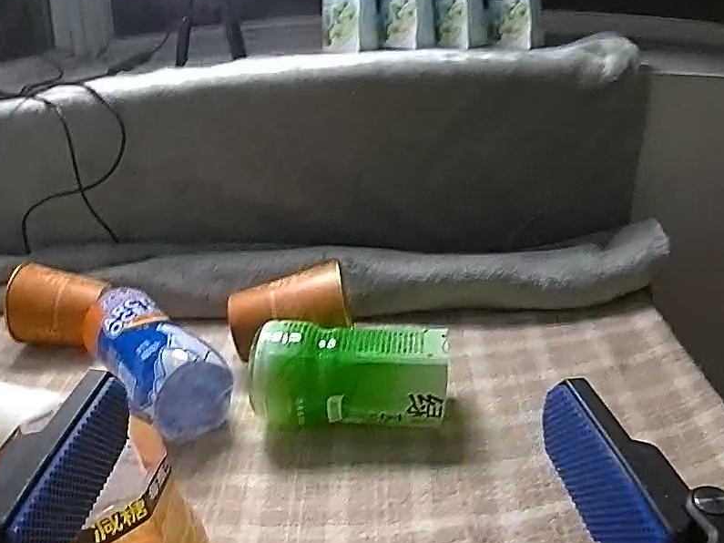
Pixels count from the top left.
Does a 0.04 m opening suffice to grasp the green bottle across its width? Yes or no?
No
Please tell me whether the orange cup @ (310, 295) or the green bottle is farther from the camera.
The orange cup
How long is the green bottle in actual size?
~0.115 m
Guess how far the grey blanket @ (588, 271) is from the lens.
~0.419 m
